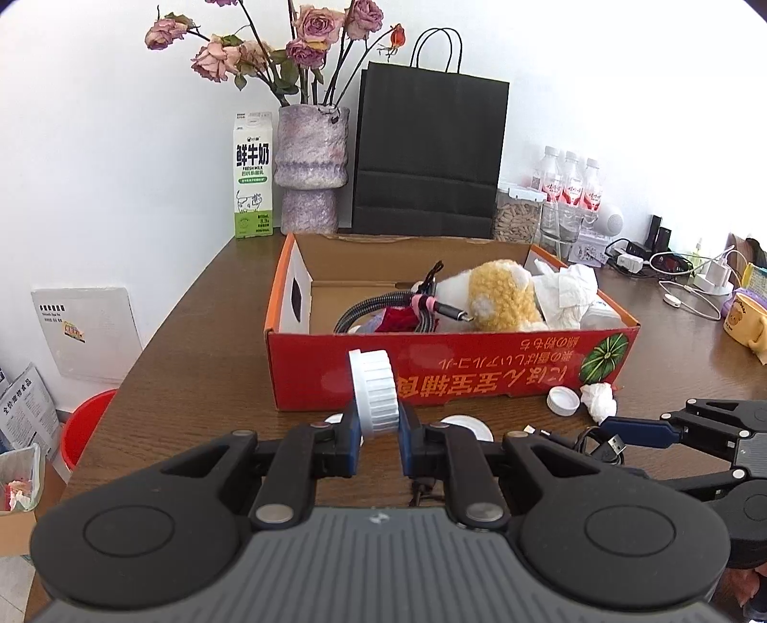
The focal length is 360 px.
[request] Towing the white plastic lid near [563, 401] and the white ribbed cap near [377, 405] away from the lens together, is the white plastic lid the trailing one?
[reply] no
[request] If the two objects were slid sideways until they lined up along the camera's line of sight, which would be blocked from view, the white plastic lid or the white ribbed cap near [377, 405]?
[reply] the white plastic lid
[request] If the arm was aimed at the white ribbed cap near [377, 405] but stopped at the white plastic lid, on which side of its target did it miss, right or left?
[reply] right
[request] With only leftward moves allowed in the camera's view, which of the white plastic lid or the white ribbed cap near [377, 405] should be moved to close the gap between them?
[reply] the white plastic lid
